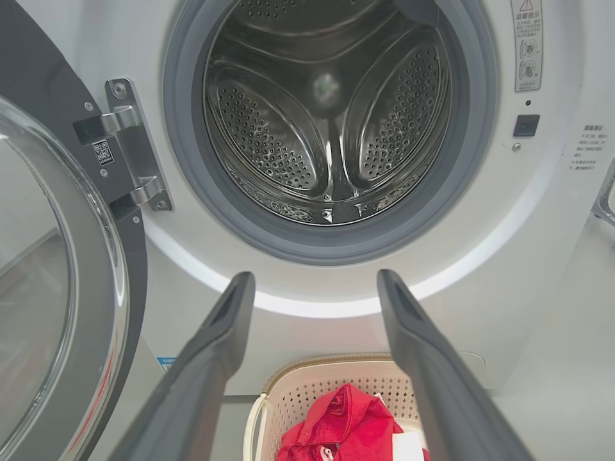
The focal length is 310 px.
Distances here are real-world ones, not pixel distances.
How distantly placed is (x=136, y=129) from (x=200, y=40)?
106 millimetres

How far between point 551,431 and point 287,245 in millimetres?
588

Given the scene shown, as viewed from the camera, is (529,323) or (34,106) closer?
(34,106)

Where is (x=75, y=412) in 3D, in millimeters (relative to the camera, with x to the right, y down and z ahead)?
(-159, 125, 204)

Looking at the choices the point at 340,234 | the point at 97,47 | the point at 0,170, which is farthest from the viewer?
the point at 340,234

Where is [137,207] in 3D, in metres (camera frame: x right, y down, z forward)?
(-0.171, -0.023, 0.318)

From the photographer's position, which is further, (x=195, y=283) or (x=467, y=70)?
(x=195, y=283)

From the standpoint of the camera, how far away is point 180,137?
1.056ft

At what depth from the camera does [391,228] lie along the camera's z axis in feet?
1.213

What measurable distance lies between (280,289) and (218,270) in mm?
83

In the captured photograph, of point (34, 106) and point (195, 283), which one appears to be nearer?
point (34, 106)

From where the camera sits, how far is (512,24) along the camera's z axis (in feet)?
0.852

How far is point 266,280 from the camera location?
400 mm

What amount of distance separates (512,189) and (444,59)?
15.0cm

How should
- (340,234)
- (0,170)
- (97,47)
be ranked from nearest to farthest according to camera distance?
(0,170)
(97,47)
(340,234)

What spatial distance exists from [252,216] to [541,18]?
0.325 meters

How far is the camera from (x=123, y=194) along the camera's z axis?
301 millimetres

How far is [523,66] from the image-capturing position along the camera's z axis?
27.5 cm

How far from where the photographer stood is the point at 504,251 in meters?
0.363

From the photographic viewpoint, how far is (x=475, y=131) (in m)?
0.303

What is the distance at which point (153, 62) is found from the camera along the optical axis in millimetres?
282

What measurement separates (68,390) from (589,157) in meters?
0.494

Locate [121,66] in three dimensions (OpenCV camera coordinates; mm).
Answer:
(-167, -147, 284)
